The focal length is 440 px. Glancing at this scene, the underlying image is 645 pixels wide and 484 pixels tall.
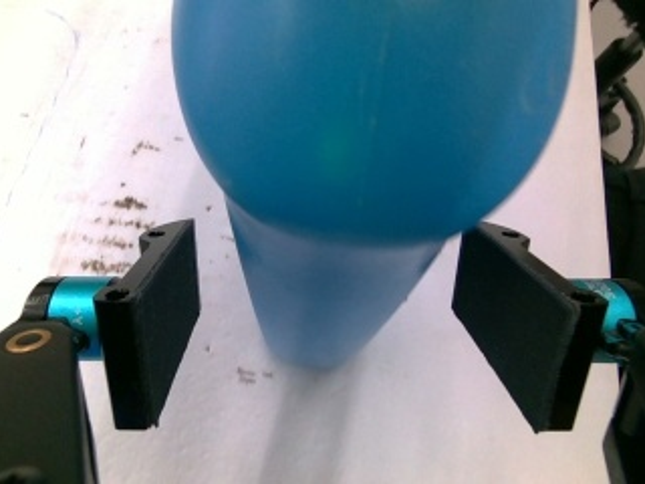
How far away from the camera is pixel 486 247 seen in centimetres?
10.6

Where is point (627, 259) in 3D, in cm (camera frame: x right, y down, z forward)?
(23.0, 1.3, 34.6)

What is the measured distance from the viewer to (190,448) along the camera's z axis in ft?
0.583

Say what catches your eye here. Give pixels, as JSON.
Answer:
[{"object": "bottle", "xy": [367, 122]}]

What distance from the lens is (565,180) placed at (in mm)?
236

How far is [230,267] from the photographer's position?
20.6cm

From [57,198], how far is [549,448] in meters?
0.255

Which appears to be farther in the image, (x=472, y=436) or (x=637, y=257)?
(x=637, y=257)

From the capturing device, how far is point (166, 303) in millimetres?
88

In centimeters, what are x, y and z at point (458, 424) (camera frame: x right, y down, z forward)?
(5.7, 7.8, 19.0)

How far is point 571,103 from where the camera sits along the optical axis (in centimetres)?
25.6

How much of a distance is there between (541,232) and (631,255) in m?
0.173

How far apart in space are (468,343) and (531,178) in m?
0.096

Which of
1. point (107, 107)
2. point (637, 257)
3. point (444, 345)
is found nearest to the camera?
point (444, 345)

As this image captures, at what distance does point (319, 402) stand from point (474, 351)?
2.89 inches

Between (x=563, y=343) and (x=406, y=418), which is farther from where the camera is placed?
(x=406, y=418)

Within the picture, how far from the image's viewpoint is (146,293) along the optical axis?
3.02 inches

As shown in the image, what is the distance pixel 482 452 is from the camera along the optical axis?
0.187 meters
